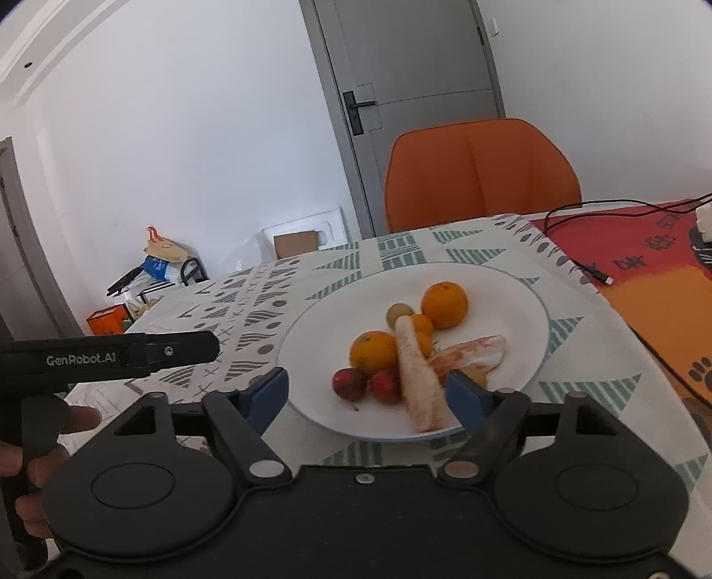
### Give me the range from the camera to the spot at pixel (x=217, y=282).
560 mm

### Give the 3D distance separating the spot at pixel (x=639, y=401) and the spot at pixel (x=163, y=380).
438 mm

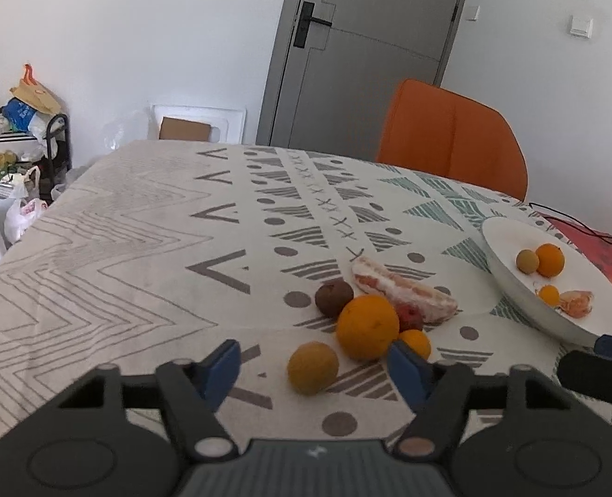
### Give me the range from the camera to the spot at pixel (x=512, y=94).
1127 mm

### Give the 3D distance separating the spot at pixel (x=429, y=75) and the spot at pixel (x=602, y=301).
1666 mm

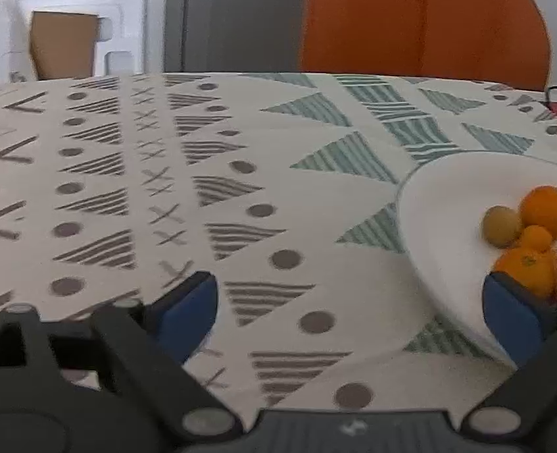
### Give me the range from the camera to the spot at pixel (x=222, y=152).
362 mm

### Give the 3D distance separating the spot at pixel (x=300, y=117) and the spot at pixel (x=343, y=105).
54 mm

